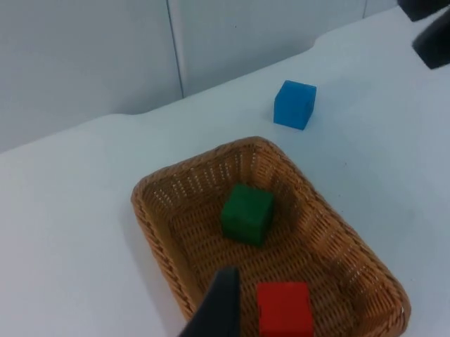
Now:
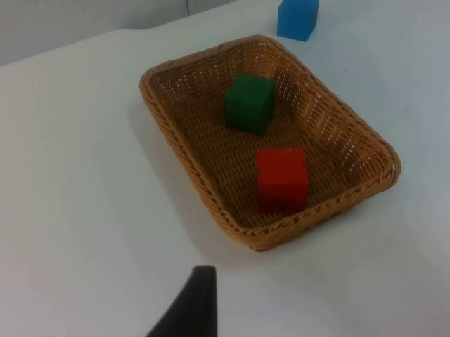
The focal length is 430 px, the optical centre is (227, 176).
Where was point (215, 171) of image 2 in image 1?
hidden
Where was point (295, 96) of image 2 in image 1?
[295, 206]
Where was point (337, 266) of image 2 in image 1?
out of view
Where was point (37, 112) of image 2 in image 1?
[24, 216]
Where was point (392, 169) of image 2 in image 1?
[401, 312]
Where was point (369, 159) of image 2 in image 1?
[376, 291]
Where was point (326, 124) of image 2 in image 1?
[329, 243]
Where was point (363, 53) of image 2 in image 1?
[362, 145]
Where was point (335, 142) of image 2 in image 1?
[339, 262]
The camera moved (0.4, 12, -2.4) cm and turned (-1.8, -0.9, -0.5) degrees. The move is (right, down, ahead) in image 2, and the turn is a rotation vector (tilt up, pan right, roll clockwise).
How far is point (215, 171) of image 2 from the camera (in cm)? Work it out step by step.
Match in image 1: hidden, so can't triangulate
Estimated depth ~ 50.3 cm
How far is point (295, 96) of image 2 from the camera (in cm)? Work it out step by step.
Match in image 1: (295, 206)
Lens distortion: small
Without the rotation = (295, 206) rotated by (1.8, 0.9, 0.5) degrees = (302, 193)
Shift in y = 193 - 96 = 97 px
Pixels from centre = 193 - 176 = 17 px
Depth = (focal length * move down - pixels from centre * move ahead) / shift = (430 * 12 - 17 * (-2.4)) / 97 = (5160 - (-40.8)) / 97 = 5200.8 / 97 = 53.6 cm
